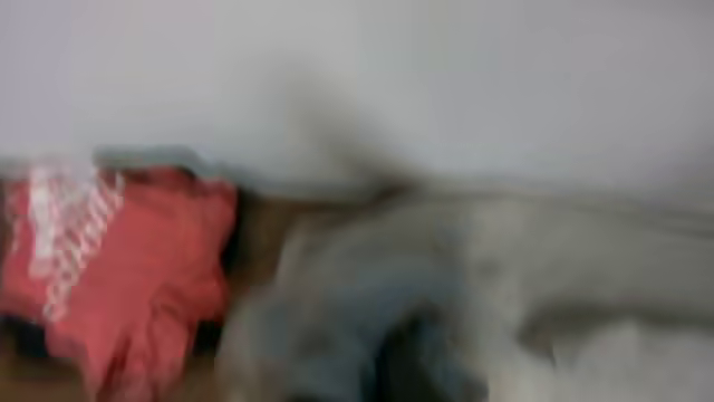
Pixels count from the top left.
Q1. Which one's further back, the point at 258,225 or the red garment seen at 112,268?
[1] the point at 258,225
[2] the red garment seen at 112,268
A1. [1]

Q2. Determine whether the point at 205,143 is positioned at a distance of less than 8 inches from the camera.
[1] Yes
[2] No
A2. [2]

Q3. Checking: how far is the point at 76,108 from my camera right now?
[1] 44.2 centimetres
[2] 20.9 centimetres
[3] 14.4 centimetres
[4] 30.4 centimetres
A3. [1]

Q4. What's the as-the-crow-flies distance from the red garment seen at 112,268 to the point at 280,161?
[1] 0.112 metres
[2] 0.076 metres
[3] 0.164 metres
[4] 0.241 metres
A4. [4]

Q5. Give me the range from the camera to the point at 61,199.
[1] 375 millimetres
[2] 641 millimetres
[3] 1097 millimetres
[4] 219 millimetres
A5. [1]

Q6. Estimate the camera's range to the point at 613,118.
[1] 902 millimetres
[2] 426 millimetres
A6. [2]

